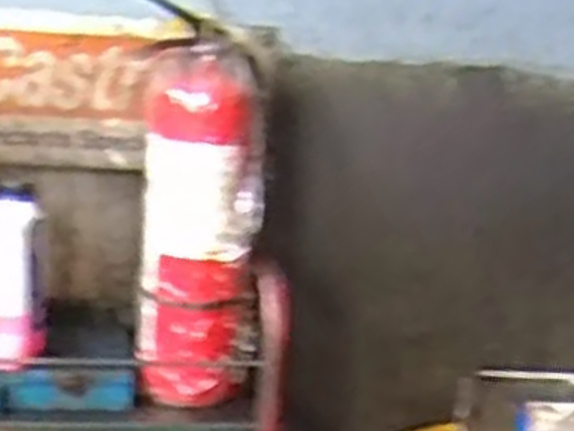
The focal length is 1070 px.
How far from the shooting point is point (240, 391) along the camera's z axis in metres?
1.412

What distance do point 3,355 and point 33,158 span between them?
0.313m

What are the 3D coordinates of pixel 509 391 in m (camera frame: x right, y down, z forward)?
(0.331, 0.262, 1.593)

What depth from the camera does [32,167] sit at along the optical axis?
1532mm

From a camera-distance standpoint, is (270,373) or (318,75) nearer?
(270,373)

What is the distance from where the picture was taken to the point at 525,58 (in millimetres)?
1791

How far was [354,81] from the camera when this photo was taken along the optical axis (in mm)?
1750

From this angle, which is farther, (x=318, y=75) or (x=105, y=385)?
(x=318, y=75)

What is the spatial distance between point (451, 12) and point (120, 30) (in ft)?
1.920

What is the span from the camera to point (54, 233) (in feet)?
5.359

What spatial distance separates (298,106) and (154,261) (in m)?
0.531

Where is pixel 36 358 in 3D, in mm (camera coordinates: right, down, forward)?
(-312, 178, 1332)

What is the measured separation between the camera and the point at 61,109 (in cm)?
149.1

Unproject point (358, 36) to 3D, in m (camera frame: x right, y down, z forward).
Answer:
(0.119, -0.298, 1.789)

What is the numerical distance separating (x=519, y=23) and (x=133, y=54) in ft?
2.174

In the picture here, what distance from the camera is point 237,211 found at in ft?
4.334

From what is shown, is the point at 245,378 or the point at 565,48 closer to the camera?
the point at 245,378

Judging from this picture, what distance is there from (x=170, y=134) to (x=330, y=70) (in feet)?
1.514

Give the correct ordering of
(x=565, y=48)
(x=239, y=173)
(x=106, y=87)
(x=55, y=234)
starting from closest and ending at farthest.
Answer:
(x=239, y=173)
(x=106, y=87)
(x=55, y=234)
(x=565, y=48)

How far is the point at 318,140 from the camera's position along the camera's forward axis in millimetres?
1865

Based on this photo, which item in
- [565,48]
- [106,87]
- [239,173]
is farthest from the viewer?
[565,48]

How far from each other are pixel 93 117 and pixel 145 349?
0.333 m

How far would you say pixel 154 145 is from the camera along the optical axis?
4.477ft
